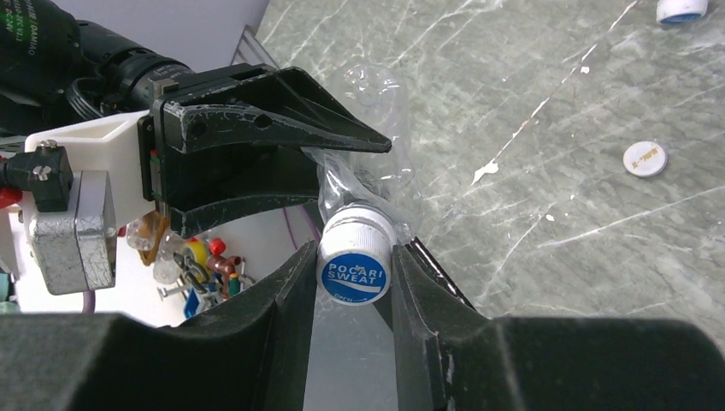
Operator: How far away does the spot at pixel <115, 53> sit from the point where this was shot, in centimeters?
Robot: 21.3 centimeters
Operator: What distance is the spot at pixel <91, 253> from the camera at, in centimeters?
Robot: 14.9 centimeters
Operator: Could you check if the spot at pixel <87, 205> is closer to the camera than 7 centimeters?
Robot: no
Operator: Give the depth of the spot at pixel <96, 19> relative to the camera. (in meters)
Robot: 0.547 meters
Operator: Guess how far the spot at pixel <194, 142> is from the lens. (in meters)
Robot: 0.173 meters
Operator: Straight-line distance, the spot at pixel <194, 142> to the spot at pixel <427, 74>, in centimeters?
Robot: 34.5 centimeters
